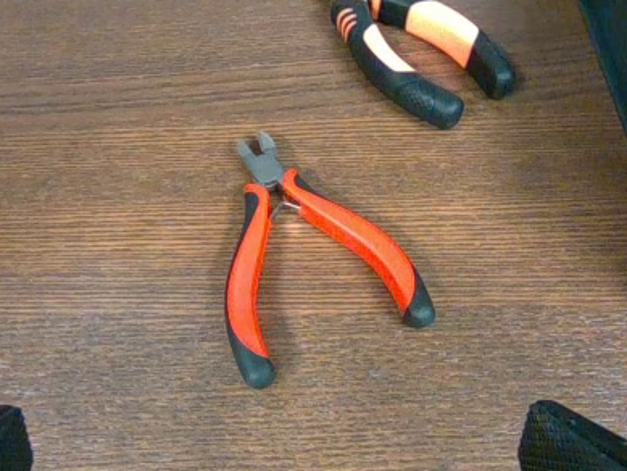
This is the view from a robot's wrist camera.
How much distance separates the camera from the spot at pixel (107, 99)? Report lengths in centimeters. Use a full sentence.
Along the camera's viewing axis, the spot at pixel (107, 99) is 25.6 cm out.
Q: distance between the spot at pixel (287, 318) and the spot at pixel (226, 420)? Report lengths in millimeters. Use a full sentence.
Measured in 3D, the distance from the spot at pixel (287, 318) to the spot at pixel (226, 420) is 43 mm.
